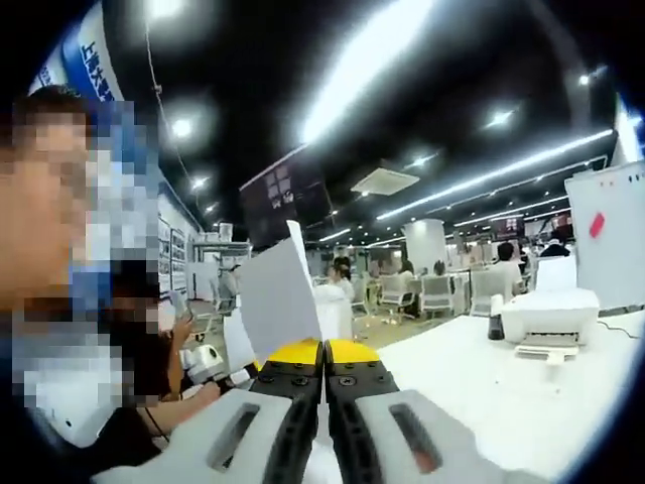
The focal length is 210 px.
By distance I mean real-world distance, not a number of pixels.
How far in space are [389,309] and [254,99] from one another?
4.399 meters

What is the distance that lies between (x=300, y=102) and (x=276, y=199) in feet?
5.522

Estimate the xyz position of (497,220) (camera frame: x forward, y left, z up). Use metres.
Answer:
(2.195, -2.415, 0.341)

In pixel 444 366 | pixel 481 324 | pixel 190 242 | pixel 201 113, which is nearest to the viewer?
pixel 444 366

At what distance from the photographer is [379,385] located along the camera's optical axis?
69 mm

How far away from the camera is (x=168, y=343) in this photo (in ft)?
2.107

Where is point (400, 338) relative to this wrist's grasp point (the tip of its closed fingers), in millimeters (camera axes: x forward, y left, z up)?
(2569, -1099, -1289)

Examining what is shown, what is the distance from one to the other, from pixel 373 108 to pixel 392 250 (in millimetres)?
3743

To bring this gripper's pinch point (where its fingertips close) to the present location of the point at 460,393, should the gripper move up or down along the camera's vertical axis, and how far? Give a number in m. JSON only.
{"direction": "down", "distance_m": 0.312}

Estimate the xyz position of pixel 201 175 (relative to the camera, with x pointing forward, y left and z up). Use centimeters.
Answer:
(316.5, 216.5, 122.1)

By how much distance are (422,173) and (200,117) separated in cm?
354.7

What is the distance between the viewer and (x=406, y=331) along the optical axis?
2980 mm

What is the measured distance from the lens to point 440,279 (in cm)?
264.0

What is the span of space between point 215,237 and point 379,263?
13.013 ft

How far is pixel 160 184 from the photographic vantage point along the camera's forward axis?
7.338 feet

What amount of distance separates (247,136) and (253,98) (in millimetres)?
688

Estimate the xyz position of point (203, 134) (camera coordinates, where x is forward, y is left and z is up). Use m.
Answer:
(2.192, 1.587, 1.455)

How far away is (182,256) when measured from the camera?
136.26 inches

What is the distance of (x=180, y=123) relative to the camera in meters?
1.641

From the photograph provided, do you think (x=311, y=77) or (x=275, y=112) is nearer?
(x=311, y=77)

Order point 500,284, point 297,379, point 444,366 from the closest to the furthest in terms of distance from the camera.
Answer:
1. point 297,379
2. point 444,366
3. point 500,284

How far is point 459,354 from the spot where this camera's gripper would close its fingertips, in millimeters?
707

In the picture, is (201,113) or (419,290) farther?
(419,290)

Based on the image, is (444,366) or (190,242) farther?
(190,242)

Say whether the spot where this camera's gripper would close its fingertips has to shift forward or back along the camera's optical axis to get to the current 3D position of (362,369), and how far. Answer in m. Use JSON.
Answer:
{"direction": "back", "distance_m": 0.046}

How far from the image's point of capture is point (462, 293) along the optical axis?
9.597 feet

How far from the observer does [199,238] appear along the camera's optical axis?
445.1 cm
